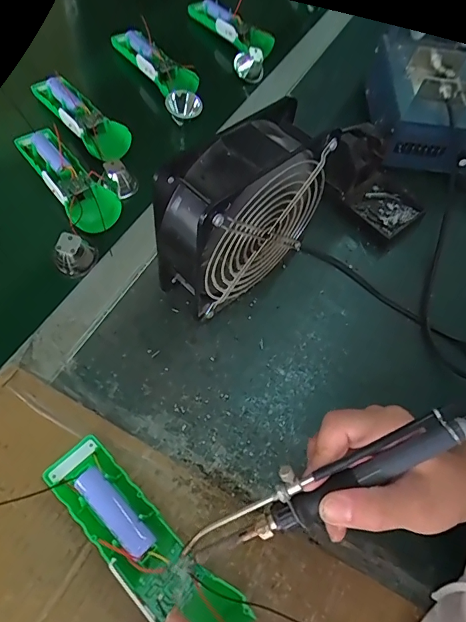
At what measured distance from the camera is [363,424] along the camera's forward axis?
252mm

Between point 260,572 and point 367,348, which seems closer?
point 260,572

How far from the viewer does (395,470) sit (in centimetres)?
24.4

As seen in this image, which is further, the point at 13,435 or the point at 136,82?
the point at 136,82

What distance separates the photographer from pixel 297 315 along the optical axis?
408 mm

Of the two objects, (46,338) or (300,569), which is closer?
(300,569)

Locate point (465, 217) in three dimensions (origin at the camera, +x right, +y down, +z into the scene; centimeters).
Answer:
(25.3, -10.2, 47.5)

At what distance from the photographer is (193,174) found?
294 mm

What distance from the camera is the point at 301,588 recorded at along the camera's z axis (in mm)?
296

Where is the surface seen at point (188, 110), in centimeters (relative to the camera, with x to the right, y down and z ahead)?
(-4.8, -21.7, 47.2)

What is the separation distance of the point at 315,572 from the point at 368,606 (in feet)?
0.128

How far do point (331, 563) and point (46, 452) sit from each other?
0.717ft

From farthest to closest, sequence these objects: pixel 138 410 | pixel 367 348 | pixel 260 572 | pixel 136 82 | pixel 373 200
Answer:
pixel 136 82 → pixel 373 200 → pixel 367 348 → pixel 138 410 → pixel 260 572

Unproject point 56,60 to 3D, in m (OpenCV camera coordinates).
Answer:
(-0.281, -0.400, 0.696)

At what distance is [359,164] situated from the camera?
1.365ft

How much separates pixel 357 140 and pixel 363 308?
0.154m

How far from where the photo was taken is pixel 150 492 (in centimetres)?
31.5

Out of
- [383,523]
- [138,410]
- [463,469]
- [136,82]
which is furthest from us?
[136,82]

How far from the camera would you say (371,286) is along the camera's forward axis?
1.400 ft

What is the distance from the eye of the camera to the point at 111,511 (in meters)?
0.285

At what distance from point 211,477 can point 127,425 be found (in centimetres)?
7.6

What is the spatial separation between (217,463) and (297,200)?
21.4cm

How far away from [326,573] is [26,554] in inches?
8.04
